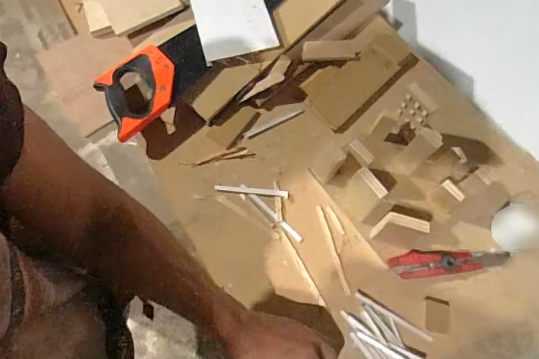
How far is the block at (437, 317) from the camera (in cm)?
52.5
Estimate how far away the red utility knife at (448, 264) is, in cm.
55.8
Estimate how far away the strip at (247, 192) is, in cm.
60.9
